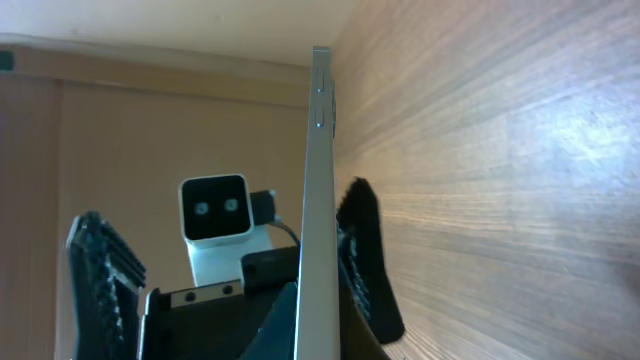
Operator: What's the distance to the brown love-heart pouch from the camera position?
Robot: Not in the image
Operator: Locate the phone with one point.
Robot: column 320, row 180
